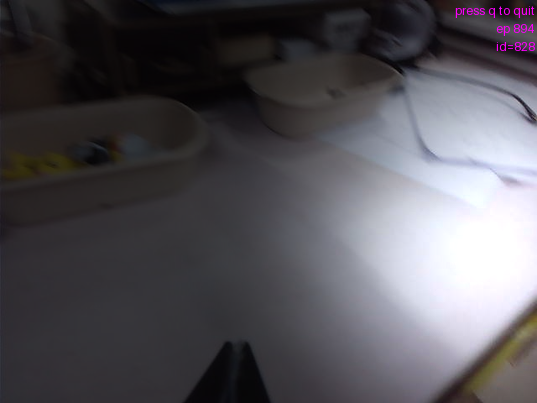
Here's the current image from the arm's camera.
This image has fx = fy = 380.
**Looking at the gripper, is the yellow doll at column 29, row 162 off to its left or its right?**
left

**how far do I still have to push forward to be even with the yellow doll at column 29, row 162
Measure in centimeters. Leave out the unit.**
22.2

